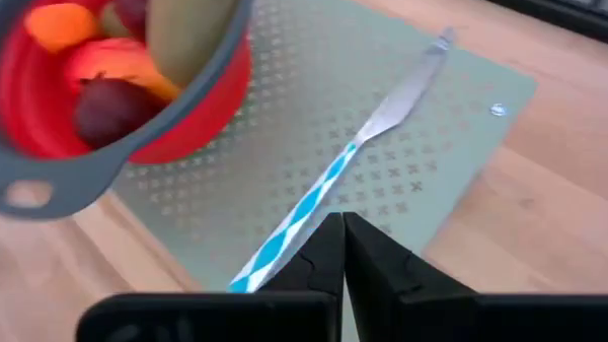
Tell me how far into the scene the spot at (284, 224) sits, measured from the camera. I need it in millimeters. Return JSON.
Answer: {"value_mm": 208}
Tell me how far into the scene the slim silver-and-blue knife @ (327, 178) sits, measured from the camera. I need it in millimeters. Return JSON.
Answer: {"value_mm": 212}
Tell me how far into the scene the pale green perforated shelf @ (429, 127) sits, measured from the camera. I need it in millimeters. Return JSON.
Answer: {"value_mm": 207}
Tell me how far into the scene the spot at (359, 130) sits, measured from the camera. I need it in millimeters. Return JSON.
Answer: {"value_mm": 217}
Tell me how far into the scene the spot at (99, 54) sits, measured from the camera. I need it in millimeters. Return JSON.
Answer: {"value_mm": 216}
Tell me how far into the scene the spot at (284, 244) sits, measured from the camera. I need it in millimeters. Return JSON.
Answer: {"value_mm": 203}
